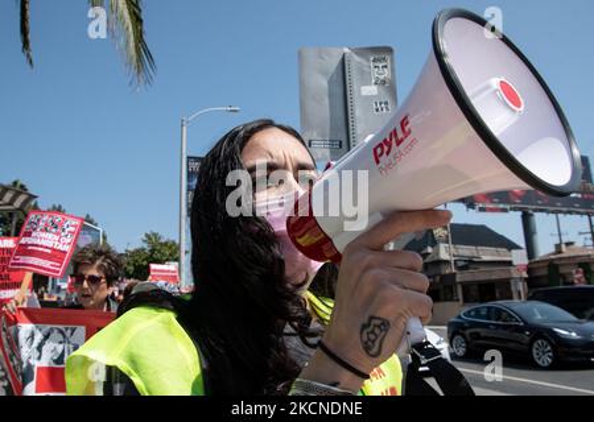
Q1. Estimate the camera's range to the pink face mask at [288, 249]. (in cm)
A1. About 102 cm.

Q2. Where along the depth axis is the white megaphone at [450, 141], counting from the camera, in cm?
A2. Around 78 cm.

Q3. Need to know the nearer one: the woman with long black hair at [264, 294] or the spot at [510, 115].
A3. The spot at [510, 115] is closest.

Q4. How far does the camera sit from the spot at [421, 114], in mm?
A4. That's 811 mm.

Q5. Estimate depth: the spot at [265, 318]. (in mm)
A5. About 983 mm.

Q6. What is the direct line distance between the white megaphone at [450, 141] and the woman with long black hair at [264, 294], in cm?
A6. I'd say 33 cm.

